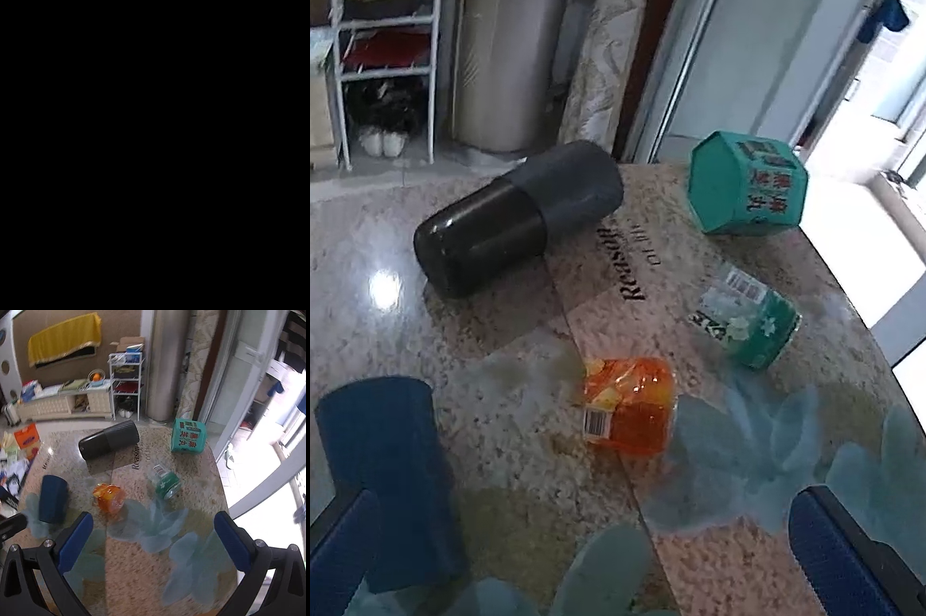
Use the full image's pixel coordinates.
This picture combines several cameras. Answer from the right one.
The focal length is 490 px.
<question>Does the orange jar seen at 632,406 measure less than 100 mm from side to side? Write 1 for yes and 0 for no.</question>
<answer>1</answer>
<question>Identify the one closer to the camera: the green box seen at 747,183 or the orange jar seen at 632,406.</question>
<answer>It's the orange jar.</answer>
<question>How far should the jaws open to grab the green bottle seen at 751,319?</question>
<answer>The green bottle seen at 751,319: about 76 mm.</answer>
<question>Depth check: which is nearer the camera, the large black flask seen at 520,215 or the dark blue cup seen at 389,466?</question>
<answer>The dark blue cup is closest.</answer>
